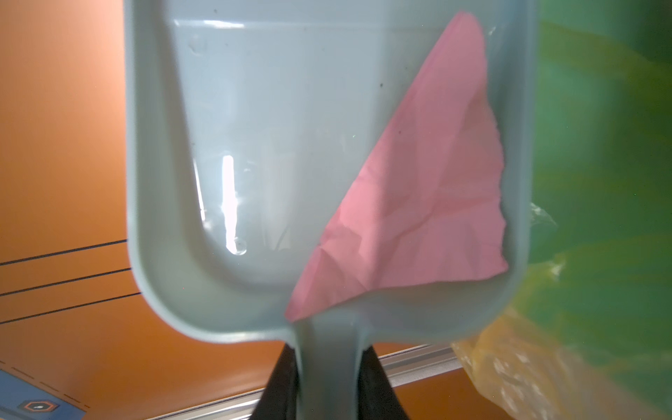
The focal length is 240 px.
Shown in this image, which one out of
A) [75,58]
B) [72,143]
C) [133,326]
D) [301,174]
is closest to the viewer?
[301,174]

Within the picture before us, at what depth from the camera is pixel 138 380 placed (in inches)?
14.47

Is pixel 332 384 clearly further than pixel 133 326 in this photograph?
No

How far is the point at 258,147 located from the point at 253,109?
1.4 cm

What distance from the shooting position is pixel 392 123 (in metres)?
0.093

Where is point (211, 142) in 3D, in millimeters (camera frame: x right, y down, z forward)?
(-46, -24, 93)

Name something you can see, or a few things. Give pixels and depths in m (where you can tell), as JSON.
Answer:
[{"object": "dustpan", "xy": [254, 145], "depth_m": 0.094}, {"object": "pink scrap", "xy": [418, 200]}]

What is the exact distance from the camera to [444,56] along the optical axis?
0.088 metres

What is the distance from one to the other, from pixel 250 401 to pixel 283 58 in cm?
56.9

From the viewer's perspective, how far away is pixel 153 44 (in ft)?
0.273

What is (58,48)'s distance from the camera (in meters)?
0.159

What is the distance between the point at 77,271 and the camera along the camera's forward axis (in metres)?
0.246

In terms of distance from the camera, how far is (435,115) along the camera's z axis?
0.298 ft

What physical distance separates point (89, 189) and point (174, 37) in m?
0.202

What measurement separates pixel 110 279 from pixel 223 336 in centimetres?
27.2

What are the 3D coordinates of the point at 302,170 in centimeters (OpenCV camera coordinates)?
(-1.1, -1.4, 9.6)

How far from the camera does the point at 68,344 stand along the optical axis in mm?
297
